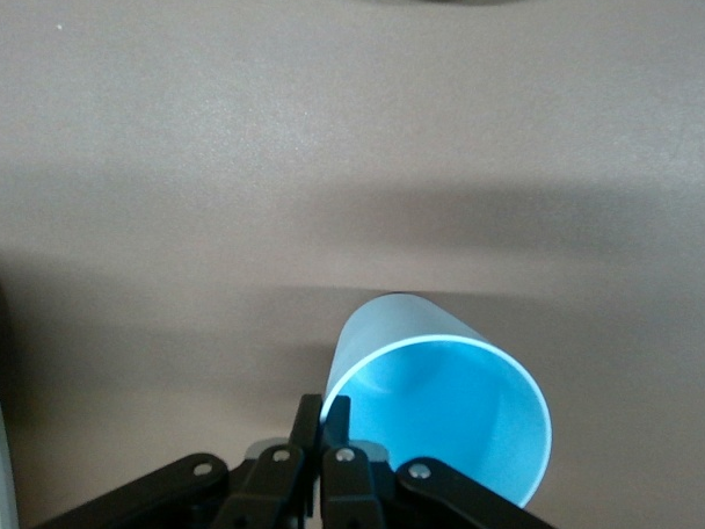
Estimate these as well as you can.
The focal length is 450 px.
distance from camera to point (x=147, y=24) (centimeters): 20.1
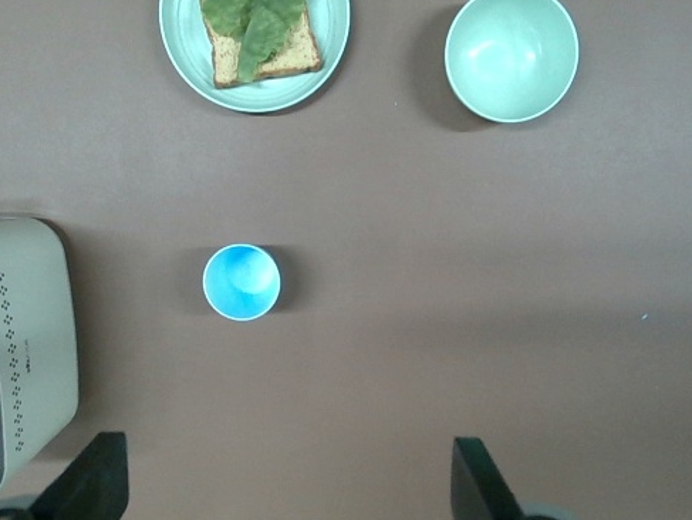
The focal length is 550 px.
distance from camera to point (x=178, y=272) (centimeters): 62.2
